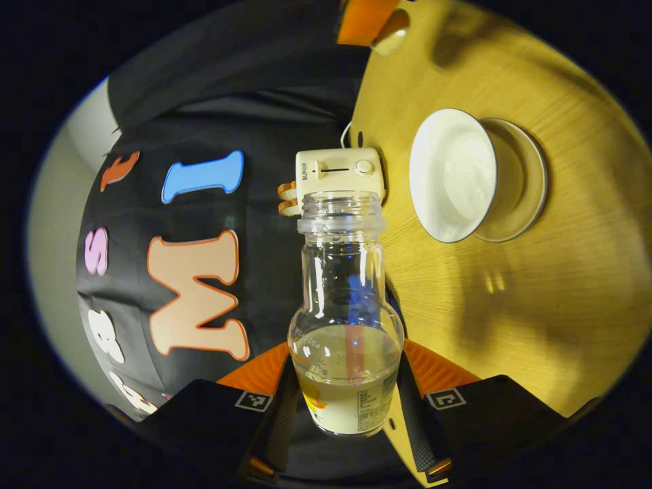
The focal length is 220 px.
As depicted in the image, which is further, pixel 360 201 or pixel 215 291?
pixel 215 291

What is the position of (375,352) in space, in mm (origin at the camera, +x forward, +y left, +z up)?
(87, -22, -57)

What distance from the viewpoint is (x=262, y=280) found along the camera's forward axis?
0.489 m

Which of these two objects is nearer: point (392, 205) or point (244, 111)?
point (392, 205)

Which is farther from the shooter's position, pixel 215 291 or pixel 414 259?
pixel 215 291

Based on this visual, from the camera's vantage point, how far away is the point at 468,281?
17.2 centimetres

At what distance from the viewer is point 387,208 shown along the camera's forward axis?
378mm

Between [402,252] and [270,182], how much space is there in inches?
15.07

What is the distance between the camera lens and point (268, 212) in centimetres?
52.4

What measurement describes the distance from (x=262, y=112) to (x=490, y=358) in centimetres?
77.1

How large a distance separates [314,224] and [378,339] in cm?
6.6

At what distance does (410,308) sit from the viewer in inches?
11.97

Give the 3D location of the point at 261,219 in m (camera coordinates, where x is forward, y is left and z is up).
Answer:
(0.518, 0.161, 0.070)

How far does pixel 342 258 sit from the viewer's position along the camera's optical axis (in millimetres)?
90

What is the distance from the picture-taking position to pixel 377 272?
0.096 m

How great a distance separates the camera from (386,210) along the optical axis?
0.382 metres

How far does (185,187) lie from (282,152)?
0.293 m
